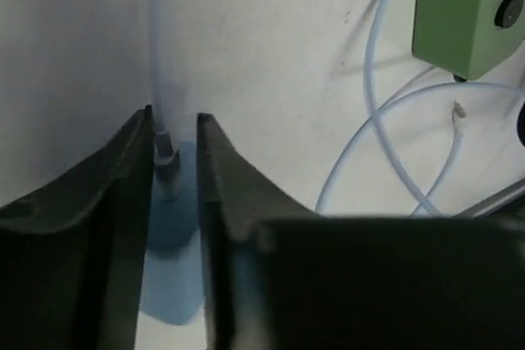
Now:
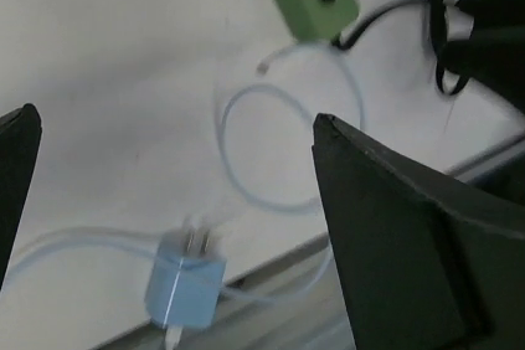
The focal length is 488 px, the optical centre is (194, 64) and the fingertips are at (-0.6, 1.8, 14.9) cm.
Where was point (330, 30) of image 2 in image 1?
[480, 70]
